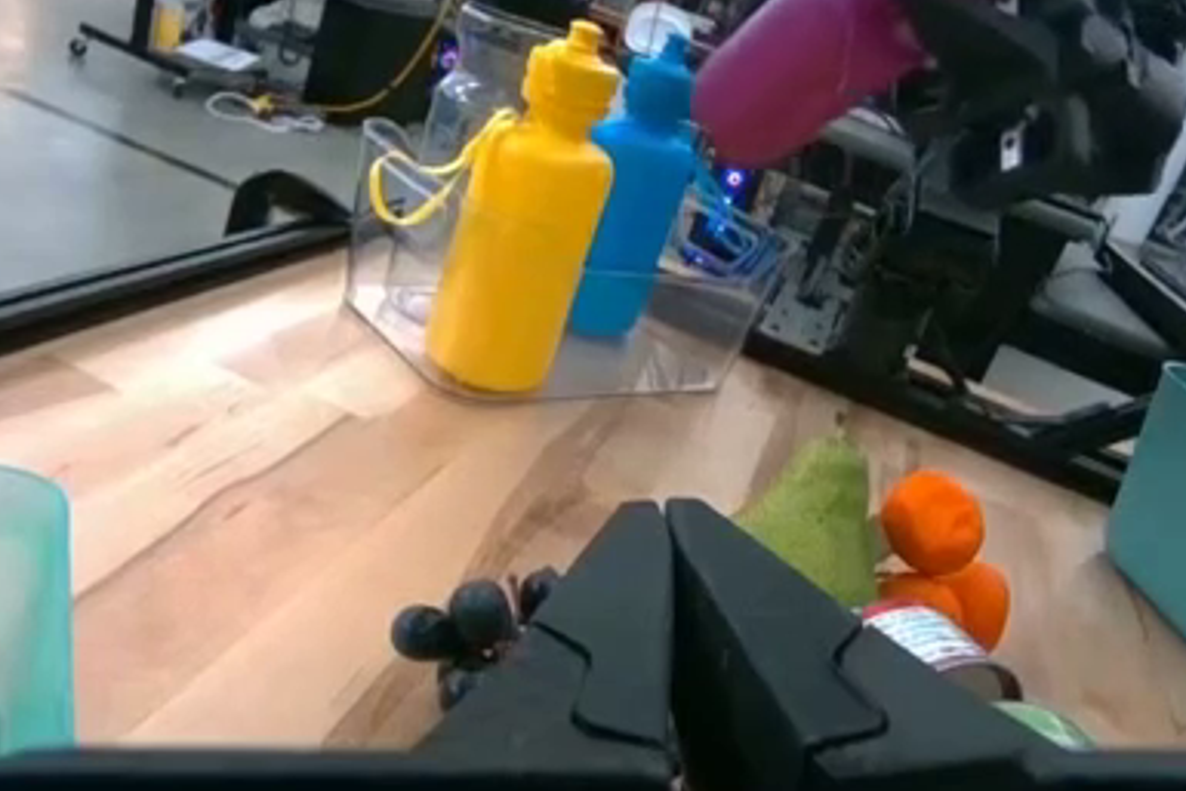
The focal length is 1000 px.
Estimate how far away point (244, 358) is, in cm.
48.6
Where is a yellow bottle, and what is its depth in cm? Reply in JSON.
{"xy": [543, 173], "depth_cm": 47.7}
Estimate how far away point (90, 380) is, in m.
0.426
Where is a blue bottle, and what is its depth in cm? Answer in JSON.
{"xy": [645, 136], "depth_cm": 59.5}
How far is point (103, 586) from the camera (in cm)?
31.9
